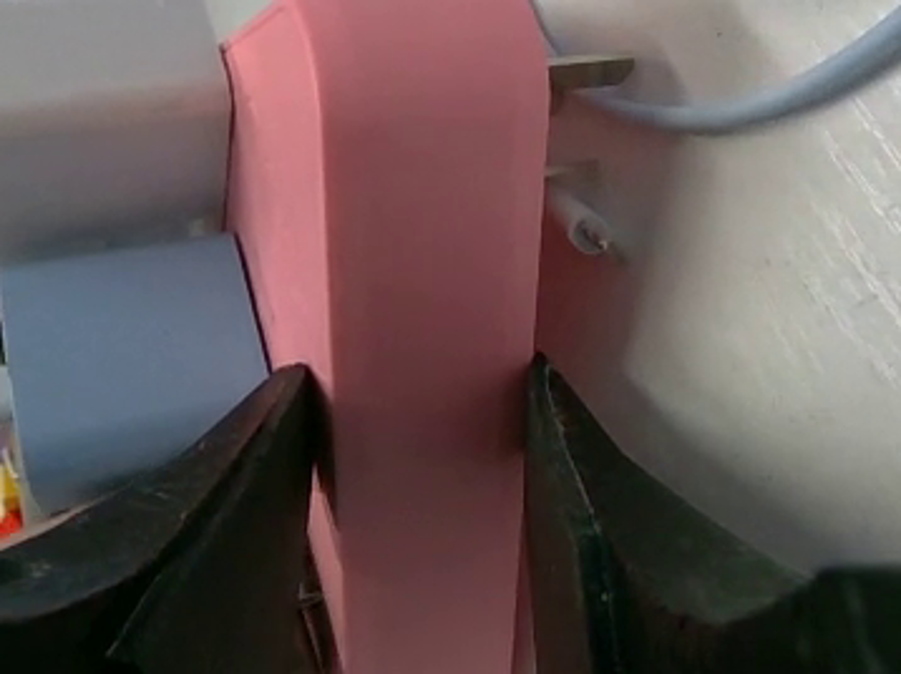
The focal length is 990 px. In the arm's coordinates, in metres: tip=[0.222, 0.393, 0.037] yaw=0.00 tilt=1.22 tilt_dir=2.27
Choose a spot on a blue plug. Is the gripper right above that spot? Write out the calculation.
Blue plug: pixel (119, 360)
Where the gripper would land: (555, 374)
Error right in the image ≈ -0.044 m
Error up in the image ≈ 0.000 m
Image right, in the arm's axes = (cos(yaw), sin(yaw)) = (cos(0.00), sin(0.00)) = (1.000, 0.000)
Image up, in the arm's axes = (-sin(yaw), cos(yaw)) = (0.000, 1.000)
Move = error right · image right + error up · image up = -0.044 · (1.000, 0.000) + 0.000 · (0.000, 1.000) = (-0.044, 0.000) m
New position = tip + move = (0.222, 0.393) + (-0.044, 0.000) = (0.178, 0.393) m
Distance to move = √((-0.044)² + 0.000²) = 0.044 m
Lined up (within 0.02 m)? 0.044 ≥ 0.02, so no
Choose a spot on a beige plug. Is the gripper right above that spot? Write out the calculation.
Beige plug: pixel (44, 121)
Where the gripper would land: (555, 374)
Error right in the image ≈ -0.037 m
Error up in the image ≈ 0.040 m
Image right, in the arm's axes = (cos(yaw), sin(yaw)) = (cos(0.00), sin(0.00)) = (1.000, 0.000)
Image up, in the arm's axes = (-sin(yaw), cos(yaw)) = (0.000, 1.000)
Move = error right · image right + error up · image up = -0.037 · (1.000, 0.000) + 0.040 · (0.000, 1.000) = (-0.037, 0.040) m
New position = tip + move = (0.222, 0.393) + (-0.037, 0.040) = (0.185, 0.433) m
Distance to move = √((-0.037)² + 0.040²) = 0.054 m
Lined up (within 0.02 m)? 0.054 ≥ 0.02, so no
